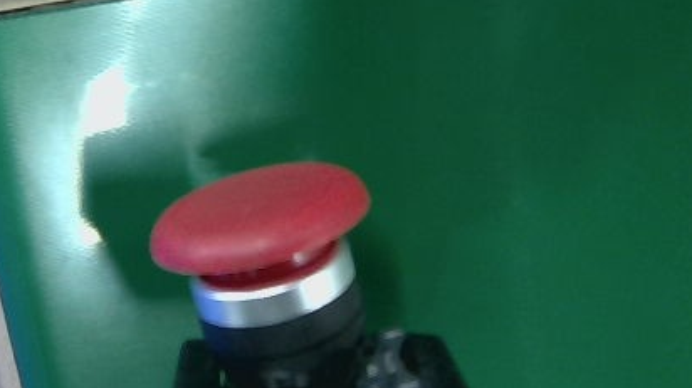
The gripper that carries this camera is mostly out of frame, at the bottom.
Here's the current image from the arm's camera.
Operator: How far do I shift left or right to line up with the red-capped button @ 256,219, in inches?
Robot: 0.5 in to the left.
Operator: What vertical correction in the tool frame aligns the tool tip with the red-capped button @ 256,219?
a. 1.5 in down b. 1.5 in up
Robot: b
